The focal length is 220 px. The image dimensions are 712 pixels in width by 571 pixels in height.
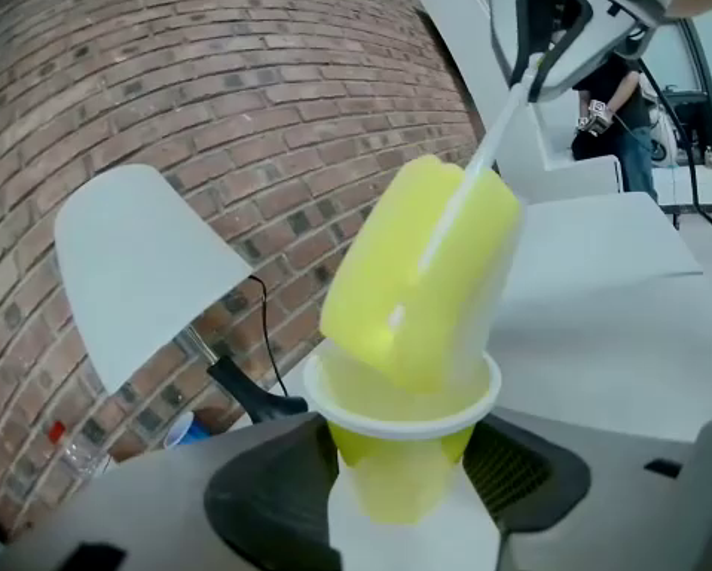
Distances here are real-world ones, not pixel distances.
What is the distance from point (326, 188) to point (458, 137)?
77.7 cm

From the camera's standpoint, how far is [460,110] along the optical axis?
887mm

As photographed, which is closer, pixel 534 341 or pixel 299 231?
pixel 534 341

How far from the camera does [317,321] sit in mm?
482

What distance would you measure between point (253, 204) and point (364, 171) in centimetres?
30.1

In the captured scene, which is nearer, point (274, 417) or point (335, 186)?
point (274, 417)

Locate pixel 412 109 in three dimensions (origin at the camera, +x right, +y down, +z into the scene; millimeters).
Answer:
(179, -639, 678)

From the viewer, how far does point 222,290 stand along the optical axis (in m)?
0.190

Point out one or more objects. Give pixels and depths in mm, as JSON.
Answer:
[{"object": "cup", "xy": [402, 434], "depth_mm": 48}]

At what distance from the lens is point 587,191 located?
0.685 meters

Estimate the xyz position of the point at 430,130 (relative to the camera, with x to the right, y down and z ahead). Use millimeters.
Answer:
(262, -600, 734)

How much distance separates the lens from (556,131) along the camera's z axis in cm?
110.8

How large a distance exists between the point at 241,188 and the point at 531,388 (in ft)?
1.739

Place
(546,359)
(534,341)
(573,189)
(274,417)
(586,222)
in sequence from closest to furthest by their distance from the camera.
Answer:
(546,359) → (534,341) → (274,417) → (586,222) → (573,189)

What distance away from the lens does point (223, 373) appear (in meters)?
0.255

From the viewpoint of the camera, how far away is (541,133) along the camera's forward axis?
84.2cm

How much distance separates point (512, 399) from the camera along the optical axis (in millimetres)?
161

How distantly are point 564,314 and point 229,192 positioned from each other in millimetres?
556
